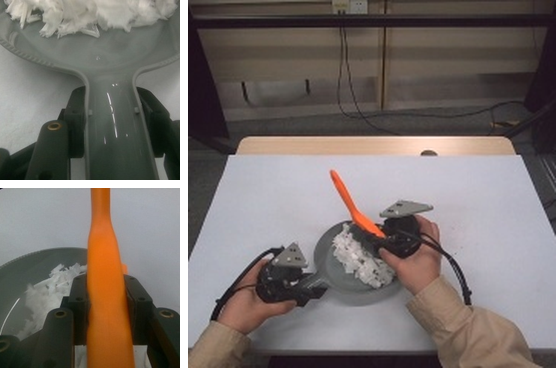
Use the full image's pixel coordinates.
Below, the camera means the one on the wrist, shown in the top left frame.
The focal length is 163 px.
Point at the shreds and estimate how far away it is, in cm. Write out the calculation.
Pixel: (93, 12)
Edge pixels: (12, 19), (166, 19)
Span in pixels = 166 - 12 = 154 px
Real span: about 16.6 cm
Distance from the camera = focal length * real span / span in pixels = 163 * 16.6 / 154 = 17.6 cm
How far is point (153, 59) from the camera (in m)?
0.16
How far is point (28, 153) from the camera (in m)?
0.07
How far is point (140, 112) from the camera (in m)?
0.08
